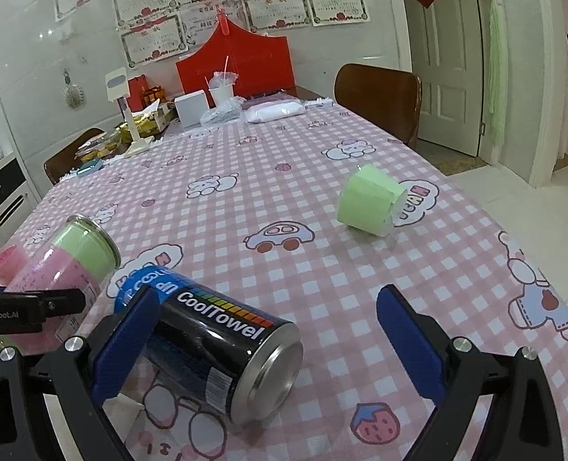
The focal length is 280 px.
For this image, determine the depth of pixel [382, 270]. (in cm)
around 21.8 centimetres

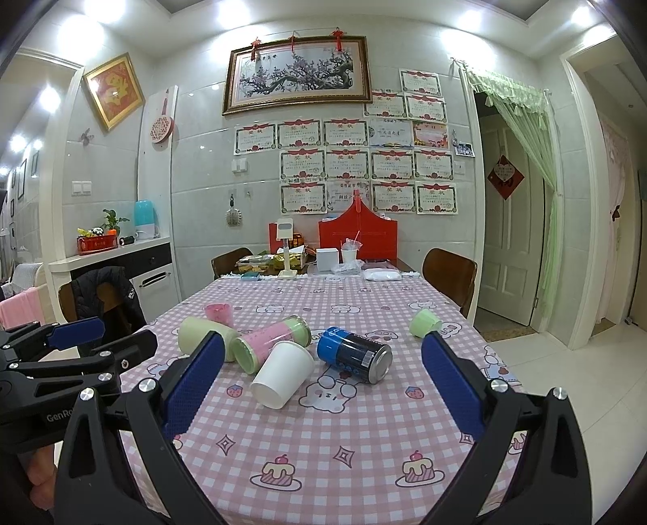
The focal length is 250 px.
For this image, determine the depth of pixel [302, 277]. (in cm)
around 98.6 centimetres

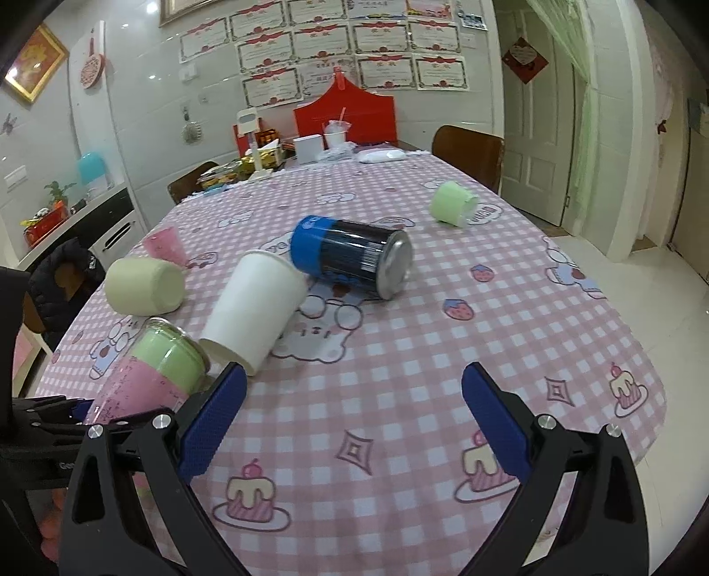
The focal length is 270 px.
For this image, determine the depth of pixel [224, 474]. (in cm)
around 14.0 centimetres

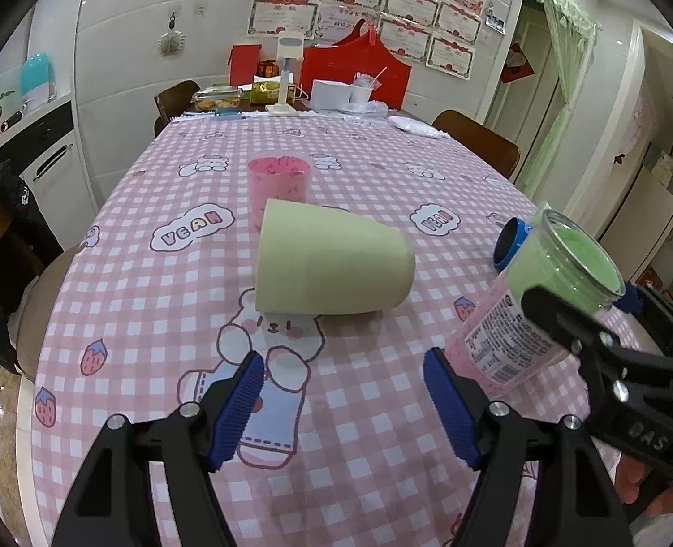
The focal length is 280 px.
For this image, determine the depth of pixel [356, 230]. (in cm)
around 17.3 centimetres

